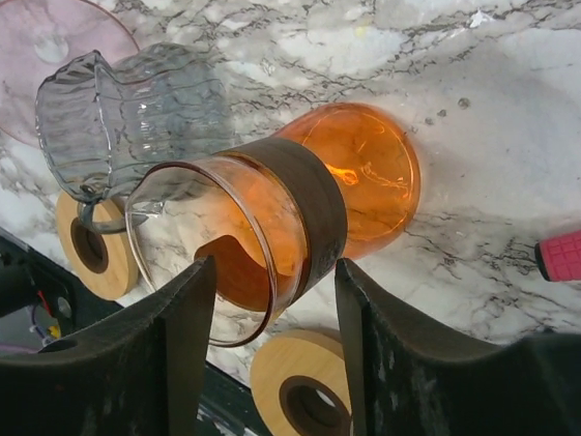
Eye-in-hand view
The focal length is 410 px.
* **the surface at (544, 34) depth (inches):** 6.8
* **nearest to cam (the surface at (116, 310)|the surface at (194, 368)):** surface at (194, 368)
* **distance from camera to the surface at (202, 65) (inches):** 10.5
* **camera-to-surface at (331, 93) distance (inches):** 9.3
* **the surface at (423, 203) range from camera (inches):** 8.9
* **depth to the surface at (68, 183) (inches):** 9.8
